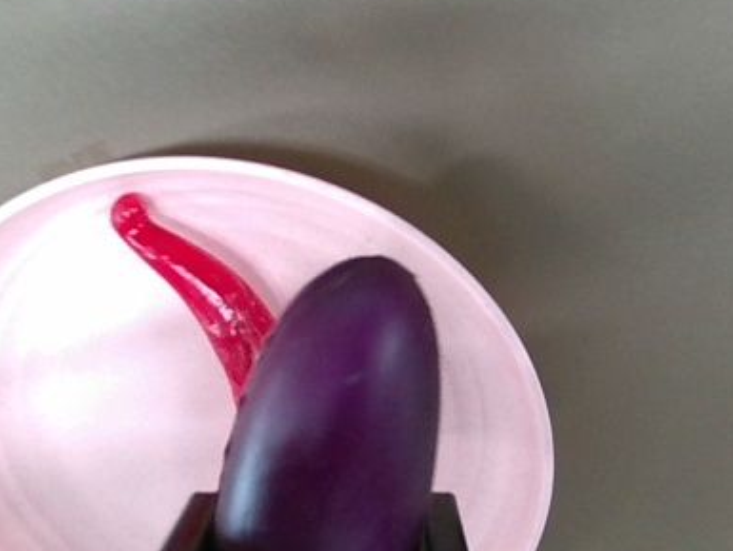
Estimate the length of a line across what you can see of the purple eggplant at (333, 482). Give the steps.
Physical size: about 3.9 cm
Endpoints: (222, 471), (429, 493)
Size in the image = sqrt((429 - 222)^2 + (493 - 471)^2) = 208 px
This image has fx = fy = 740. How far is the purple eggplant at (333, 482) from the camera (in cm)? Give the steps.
Depth = focal length * physical size / size in the image = 740 * 3.9 / 208 = 13.9 cm
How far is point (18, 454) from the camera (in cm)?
23.8
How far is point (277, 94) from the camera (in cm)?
20.4
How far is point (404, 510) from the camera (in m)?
0.136
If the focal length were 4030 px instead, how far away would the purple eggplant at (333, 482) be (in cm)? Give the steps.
Depth = focal length * physical size / size in the image = 4030 * 3.9 / 208 = 75.6 cm
